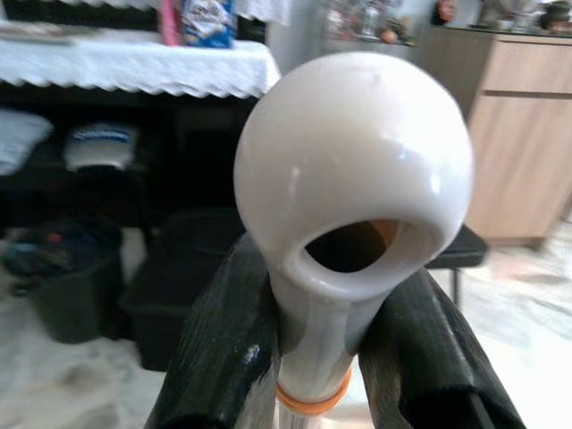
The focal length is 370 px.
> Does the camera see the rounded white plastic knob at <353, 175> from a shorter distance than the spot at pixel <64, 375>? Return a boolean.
True
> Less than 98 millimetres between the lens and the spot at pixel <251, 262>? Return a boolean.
True
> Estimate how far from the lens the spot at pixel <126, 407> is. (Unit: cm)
85.1 centimetres
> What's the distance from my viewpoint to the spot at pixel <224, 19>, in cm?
98.0 centimetres
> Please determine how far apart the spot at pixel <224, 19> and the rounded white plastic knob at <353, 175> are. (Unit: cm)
108.0 centimetres
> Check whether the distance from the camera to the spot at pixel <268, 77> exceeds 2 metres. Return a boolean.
False
